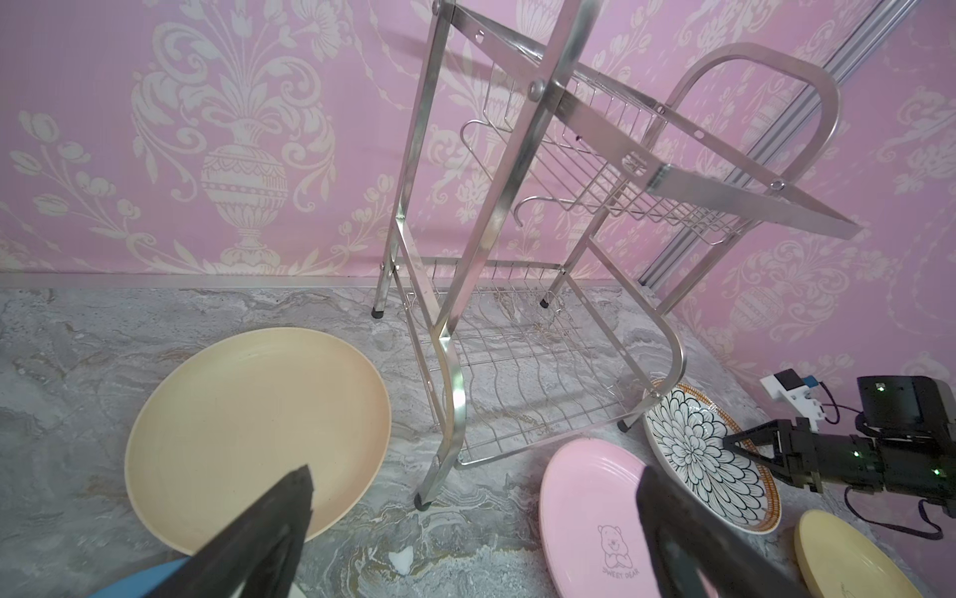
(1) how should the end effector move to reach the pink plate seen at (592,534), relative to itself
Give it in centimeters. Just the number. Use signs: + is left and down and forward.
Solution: [-13.0, 29.2, 15.1]
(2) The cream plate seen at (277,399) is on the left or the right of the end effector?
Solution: left
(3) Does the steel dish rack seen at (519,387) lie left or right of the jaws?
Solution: right
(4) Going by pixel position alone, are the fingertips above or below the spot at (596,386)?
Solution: below
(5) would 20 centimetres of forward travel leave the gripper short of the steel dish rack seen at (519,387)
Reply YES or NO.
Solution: YES
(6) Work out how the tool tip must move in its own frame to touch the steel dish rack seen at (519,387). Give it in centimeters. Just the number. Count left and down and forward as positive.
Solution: [-6.7, 23.2, 30.2]
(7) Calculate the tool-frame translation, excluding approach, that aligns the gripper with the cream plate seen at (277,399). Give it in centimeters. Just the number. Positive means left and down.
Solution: [19.2, 14.8]
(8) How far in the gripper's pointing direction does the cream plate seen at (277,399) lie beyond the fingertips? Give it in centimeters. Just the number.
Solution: 19.3
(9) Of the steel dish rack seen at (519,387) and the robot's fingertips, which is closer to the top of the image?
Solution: the steel dish rack seen at (519,387)
